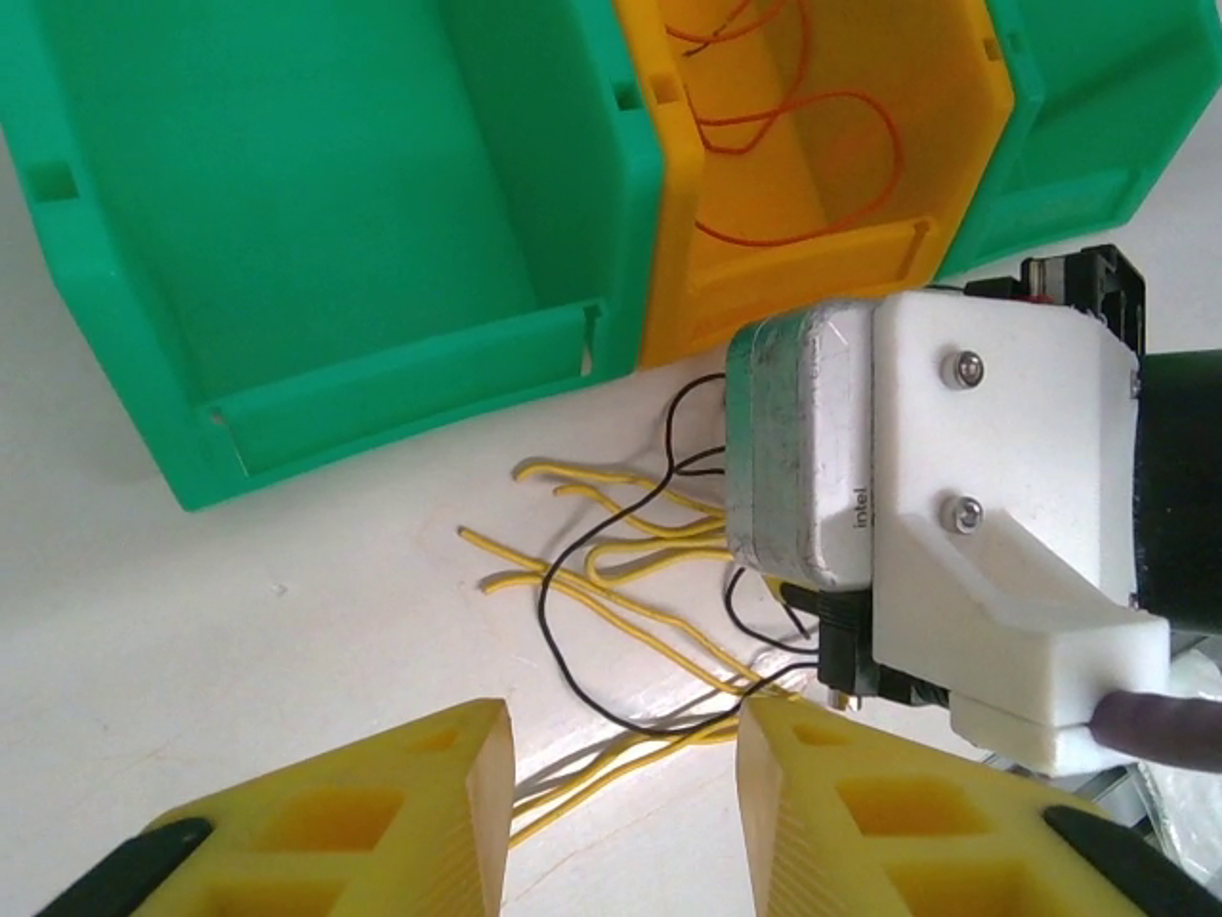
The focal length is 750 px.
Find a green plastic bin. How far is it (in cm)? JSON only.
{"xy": [340, 228], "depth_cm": 21.4}
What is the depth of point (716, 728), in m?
0.244
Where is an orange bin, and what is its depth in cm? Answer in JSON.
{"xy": [888, 90], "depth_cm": 24.3}
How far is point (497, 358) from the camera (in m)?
0.189
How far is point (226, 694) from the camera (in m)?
0.194
